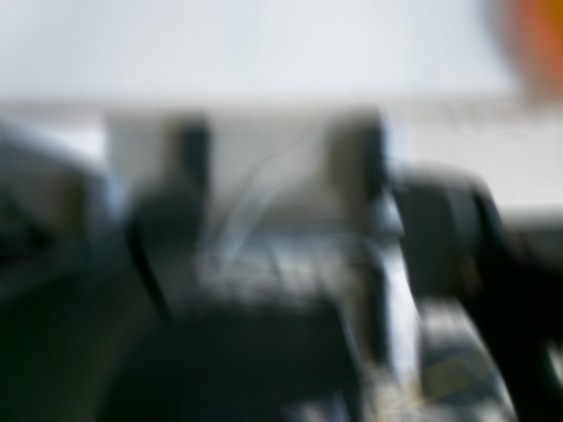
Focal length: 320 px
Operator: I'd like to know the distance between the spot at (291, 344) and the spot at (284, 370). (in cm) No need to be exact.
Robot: approx. 11 cm
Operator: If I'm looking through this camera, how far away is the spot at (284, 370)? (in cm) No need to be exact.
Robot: approx. 54 cm
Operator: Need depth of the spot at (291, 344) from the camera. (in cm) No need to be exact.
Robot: approx. 65 cm
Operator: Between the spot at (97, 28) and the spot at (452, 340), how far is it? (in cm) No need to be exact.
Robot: approx. 105 cm
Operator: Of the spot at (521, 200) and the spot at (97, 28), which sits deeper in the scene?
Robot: the spot at (521, 200)
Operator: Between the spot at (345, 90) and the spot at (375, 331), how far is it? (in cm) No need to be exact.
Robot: approx. 89 cm
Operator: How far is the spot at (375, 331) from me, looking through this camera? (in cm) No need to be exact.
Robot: approx. 92 cm
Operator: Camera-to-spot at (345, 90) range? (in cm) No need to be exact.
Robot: approx. 18 cm
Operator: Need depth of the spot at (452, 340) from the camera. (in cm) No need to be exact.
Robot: approx. 89 cm
